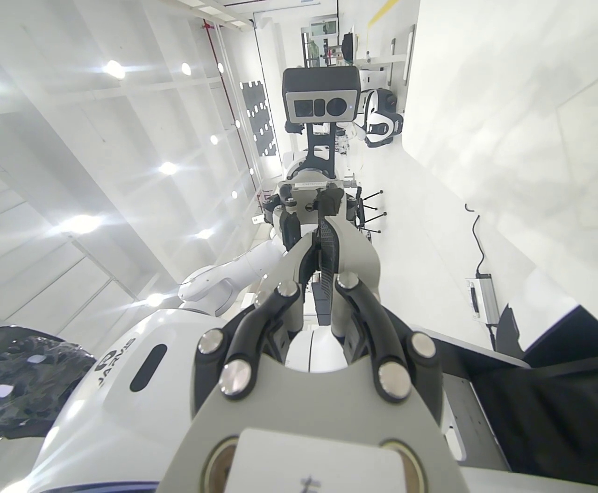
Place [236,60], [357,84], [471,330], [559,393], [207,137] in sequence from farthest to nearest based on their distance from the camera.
1. [236,60]
2. [207,137]
3. [471,330]
4. [559,393]
5. [357,84]

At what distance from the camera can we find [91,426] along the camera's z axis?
27.7 cm

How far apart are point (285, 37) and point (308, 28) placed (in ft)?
2.188

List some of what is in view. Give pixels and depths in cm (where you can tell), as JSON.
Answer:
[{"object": "power adapter", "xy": [480, 297], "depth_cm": 119.5}, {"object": "zip tie", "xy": [330, 250]}]

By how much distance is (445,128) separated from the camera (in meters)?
0.377

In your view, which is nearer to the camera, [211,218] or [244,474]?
[244,474]

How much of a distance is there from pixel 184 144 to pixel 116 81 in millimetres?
1446

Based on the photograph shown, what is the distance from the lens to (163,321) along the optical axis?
16.07 inches

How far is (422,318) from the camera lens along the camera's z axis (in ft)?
6.991

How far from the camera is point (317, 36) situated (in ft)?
17.369

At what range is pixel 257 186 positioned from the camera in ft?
24.730

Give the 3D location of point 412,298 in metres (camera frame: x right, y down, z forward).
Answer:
(1.097, 0.775, 2.383)

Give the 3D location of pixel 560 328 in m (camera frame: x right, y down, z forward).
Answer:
(0.565, 0.227, 0.480)

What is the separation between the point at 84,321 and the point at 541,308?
5.112 meters

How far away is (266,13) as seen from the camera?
211.05 inches

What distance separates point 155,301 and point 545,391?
5445 mm

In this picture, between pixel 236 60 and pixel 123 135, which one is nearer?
pixel 123 135

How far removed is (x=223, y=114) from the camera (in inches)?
245.76
